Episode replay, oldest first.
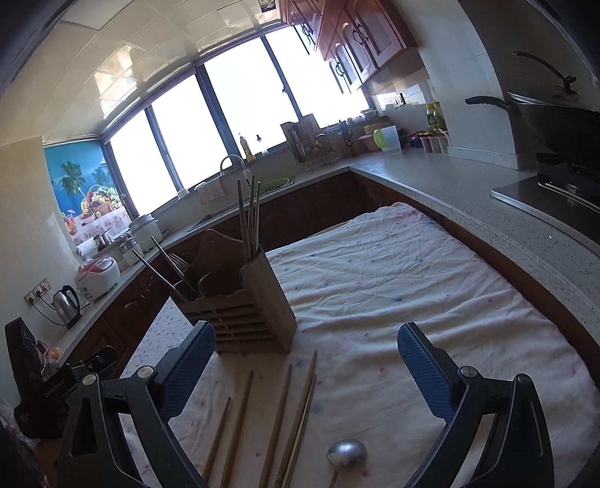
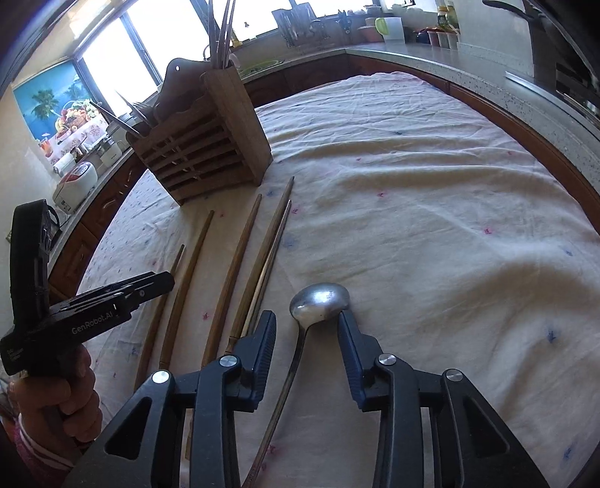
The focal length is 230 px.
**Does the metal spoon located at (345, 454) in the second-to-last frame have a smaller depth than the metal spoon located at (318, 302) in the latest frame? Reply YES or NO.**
NO.

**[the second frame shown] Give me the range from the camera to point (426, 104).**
26.1 centimetres.

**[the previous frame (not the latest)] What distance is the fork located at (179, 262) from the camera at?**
33.9 centimetres.

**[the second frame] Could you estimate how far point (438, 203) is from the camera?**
15.4 centimetres.

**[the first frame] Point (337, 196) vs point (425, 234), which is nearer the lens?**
Point (425, 234).

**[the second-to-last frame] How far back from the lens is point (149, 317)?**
115.6 centimetres.

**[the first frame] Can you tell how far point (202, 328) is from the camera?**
9.5 centimetres.

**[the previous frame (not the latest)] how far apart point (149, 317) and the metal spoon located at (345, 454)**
142.7 centimetres.

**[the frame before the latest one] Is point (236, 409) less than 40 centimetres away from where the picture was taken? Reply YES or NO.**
YES.

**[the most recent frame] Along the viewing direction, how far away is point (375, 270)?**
13.9 centimetres.

